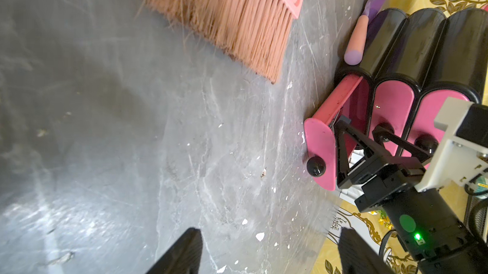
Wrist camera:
> From the gripper's perspective, how far above or below its aim is the brush at pixel <227, 5>?
9.5 centimeters up.
> In this picture, the brush at pixel <227, 5> is left of the gripper or right?
Left.
> Tell me whether the jaws would still fall short of the brush at pixel <227, 5> once pushed 6 centimeters along their axis.
Yes.
